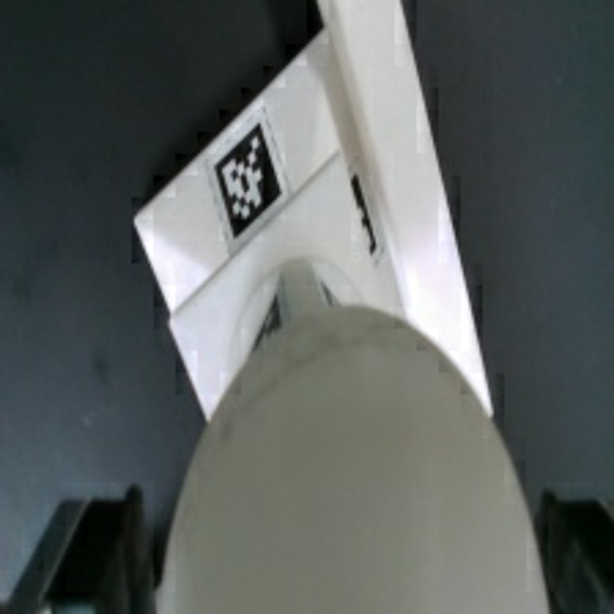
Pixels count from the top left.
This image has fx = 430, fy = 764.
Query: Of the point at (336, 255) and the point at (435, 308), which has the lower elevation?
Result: The point at (435, 308)
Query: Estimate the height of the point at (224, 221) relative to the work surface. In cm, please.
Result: Around 2.0 centimetres
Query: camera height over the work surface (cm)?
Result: Around 18.2 centimetres
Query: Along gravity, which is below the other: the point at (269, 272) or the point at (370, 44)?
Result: The point at (370, 44)
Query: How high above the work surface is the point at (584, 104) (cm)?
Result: Around 0.0 centimetres
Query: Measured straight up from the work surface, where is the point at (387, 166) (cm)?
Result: Around 3.0 centimetres
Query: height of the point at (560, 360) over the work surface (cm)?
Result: Around 0.0 centimetres
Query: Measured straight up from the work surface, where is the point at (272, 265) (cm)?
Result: Around 6.2 centimetres
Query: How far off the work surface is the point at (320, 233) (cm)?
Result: Around 6.2 centimetres
